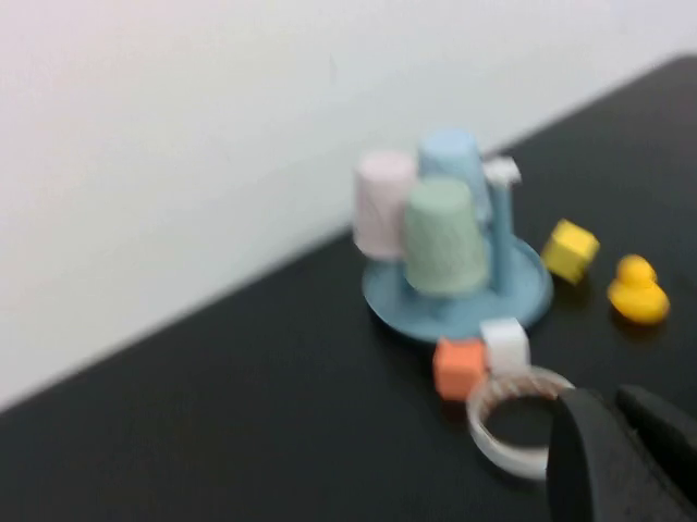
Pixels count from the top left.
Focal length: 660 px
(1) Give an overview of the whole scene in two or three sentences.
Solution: A dark tabletop meets a plain white wall, and a light blue stand holds pink, blue and green cups. Around it are a few small coloured blocks, a yellow toy duck and a pale ring that looks like a roll of tape. Dark gripper fingers reach in from the lower right, and the picture is slightly blurry.
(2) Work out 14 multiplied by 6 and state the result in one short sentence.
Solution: 14 multiplied by 6 is 84.
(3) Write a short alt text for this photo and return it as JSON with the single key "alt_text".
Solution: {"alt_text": "Pastel cups on a blue stand, with small blocks, a toy duck and a roll of tape on a dark table"}
(4) i need the depth for the stand at column 436, row 322
[cm] Tell me briefly.
Solution: Its depth is about 67.1 centimetres.
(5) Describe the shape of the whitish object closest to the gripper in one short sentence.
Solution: It is a round ring with an open centre.
